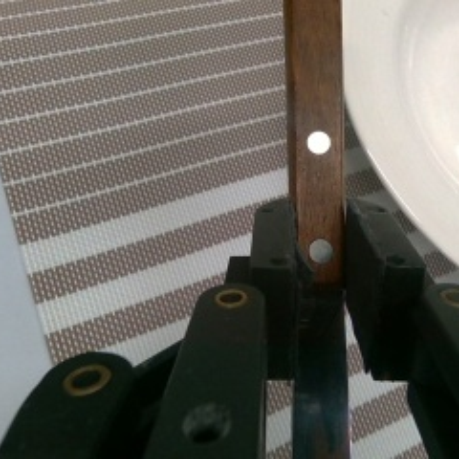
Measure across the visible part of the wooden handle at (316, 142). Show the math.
Real size ≈ 1.3 cm
Opposite edges: (286, 144), (342, 142)
Size in pixels = √((342 - 286)² + (144 - 142)²) = 56 px
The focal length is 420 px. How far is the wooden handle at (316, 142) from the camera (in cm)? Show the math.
Depth = focal length · real size / size in pixels = 420 · 1.3 / 56 = 9.8 cm
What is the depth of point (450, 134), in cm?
19.5
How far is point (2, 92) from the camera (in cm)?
16.4
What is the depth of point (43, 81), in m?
0.168
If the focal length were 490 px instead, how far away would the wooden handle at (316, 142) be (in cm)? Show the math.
Depth = focal length · real size / size in pixels = 490 · 1.3 / 56 = 11.4 cm
